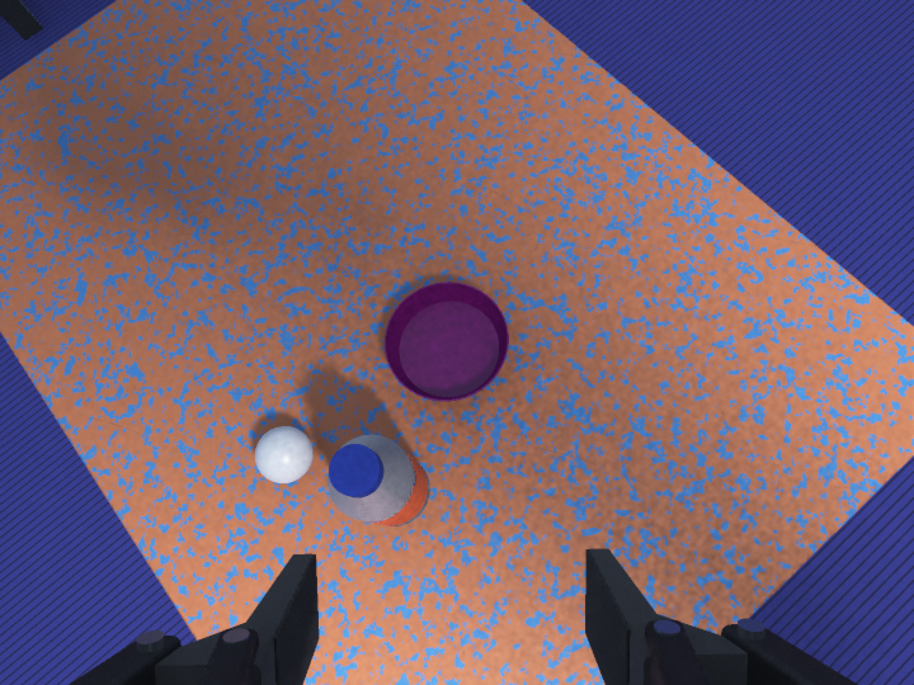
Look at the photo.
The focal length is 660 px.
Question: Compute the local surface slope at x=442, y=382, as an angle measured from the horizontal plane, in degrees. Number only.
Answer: 0

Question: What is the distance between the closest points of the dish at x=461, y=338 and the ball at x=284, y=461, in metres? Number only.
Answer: 0.081

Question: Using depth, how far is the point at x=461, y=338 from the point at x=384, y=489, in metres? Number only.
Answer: 0.174

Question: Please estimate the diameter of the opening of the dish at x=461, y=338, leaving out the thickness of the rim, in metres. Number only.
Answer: 0.095

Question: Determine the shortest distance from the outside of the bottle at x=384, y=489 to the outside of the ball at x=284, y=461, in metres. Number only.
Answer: 0.037

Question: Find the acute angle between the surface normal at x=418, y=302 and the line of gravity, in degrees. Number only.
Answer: 71

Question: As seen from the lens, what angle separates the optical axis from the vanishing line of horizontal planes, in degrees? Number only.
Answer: 72

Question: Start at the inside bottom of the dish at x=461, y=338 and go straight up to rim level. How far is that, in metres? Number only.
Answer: 0.022

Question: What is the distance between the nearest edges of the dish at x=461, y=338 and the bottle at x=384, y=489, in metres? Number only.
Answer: 0.043

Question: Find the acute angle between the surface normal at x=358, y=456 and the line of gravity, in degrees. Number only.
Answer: 0

